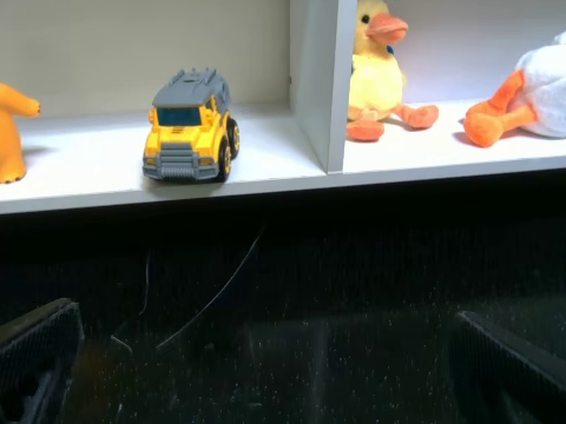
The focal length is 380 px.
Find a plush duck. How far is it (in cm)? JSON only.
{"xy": [563, 98], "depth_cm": 30.4}
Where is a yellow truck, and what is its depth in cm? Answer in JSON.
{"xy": [193, 137], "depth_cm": 26.8}
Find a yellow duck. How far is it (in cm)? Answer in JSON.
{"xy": [376, 84], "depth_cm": 34.7}
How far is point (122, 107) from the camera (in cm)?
45.9
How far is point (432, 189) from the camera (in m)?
0.446
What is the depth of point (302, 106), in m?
0.366
